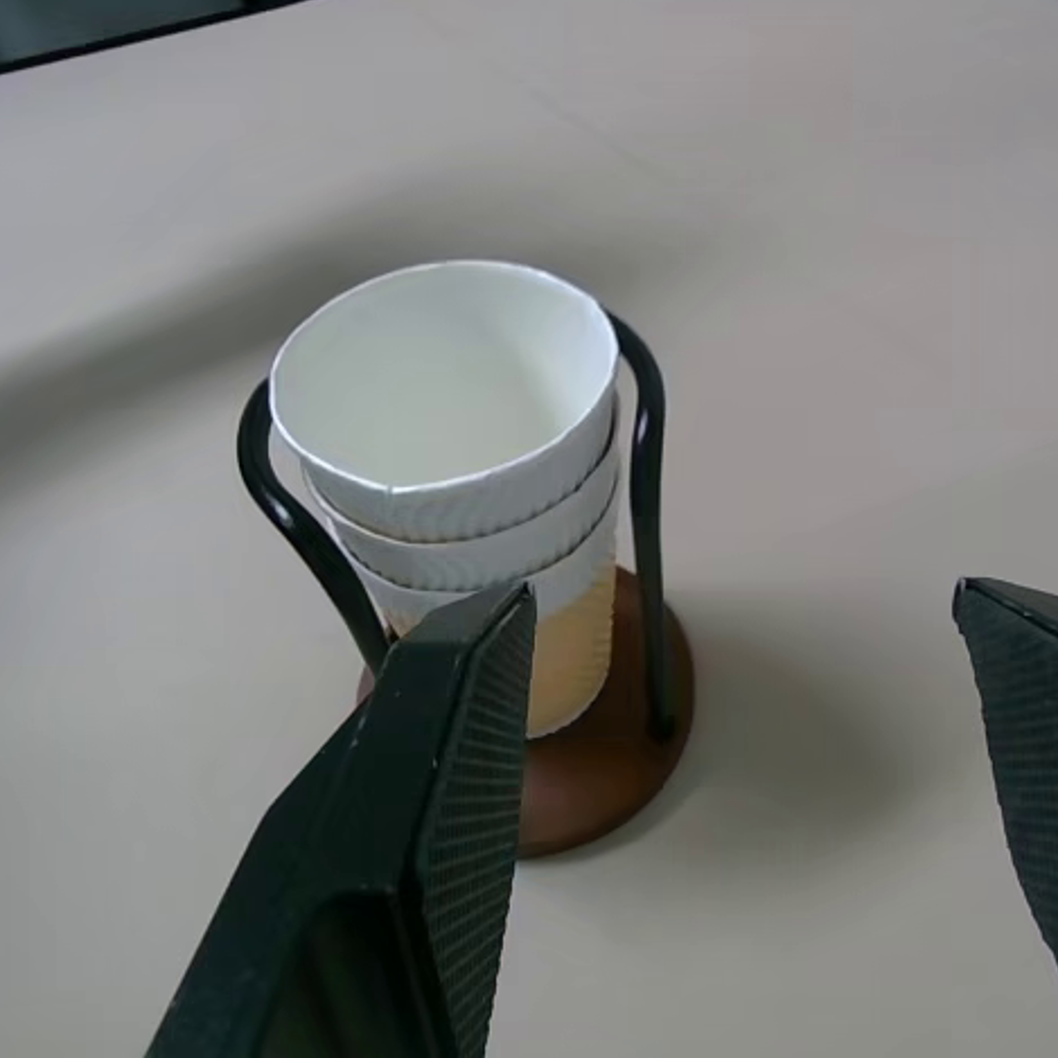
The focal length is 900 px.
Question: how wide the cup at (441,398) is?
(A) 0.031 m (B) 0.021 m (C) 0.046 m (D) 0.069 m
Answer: D

